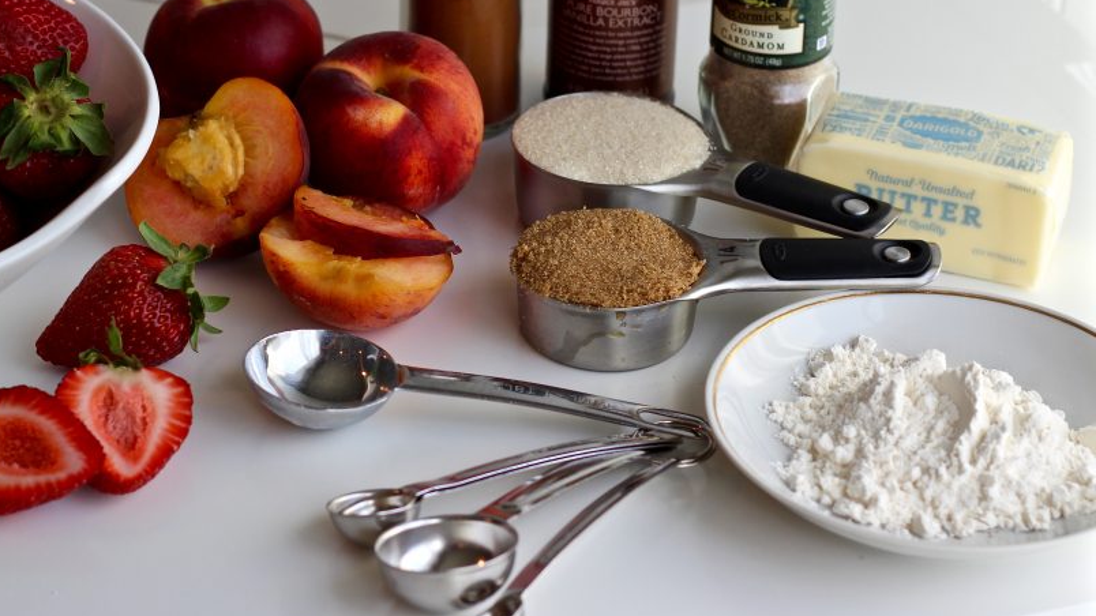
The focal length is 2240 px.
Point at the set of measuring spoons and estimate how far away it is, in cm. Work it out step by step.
Location: (481, 534)
Opposite edges: (247, 375), (695, 464)
Size in pixels = √((695 − 247)² + (464 − 375)²) = 457 px
True size ≈ 13.5 cm
Distance = focal length × true size ÷ size in pixels = 2240 × 13.5 ÷ 457 = 66.2 cm
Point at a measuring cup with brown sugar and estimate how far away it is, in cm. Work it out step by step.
Location: (665, 281)
Opposite edges: (518, 293), (937, 255)
Size in pixels = √((937 − 518)² + (293 − 255)²) = 421 px
True size ≈ 13.4 cm
Distance = focal length × true size ÷ size in pixels = 2240 × 13.4 ÷ 421 = 71.3 cm
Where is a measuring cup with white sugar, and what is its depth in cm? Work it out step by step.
Location: (663, 168)
Opposite edges: (511, 139), (894, 214)
Size in pixels = √((894 − 511)² + (214 − 139)²) = 390 px
True size ≈ 13.3 cm
Distance = focal length × true size ÷ size in pixels = 2240 × 13.3 ÷ 390 = 76.4 cm
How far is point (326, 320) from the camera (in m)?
0.733
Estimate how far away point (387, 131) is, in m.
0.758
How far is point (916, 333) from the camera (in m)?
0.717
